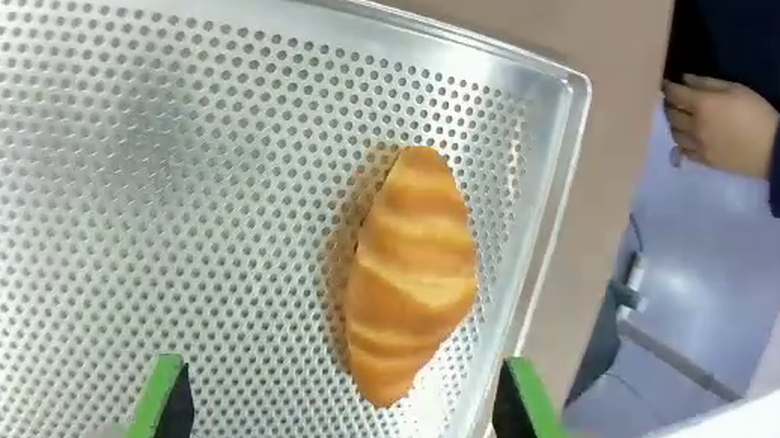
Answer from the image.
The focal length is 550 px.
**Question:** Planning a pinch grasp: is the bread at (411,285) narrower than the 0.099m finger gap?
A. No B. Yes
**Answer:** B

